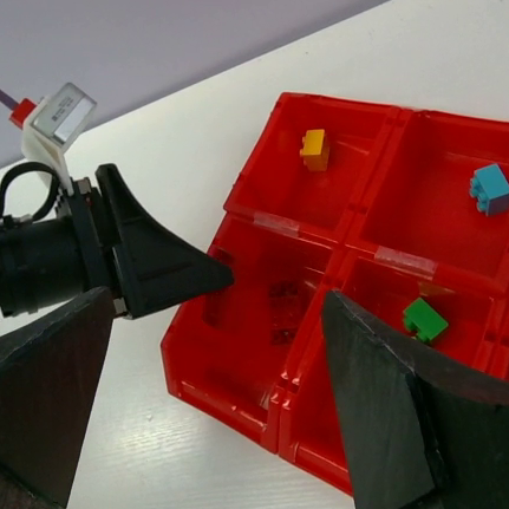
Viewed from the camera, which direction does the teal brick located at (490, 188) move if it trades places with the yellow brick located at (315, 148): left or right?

Left

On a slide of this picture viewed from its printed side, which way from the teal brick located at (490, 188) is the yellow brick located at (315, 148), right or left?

Left

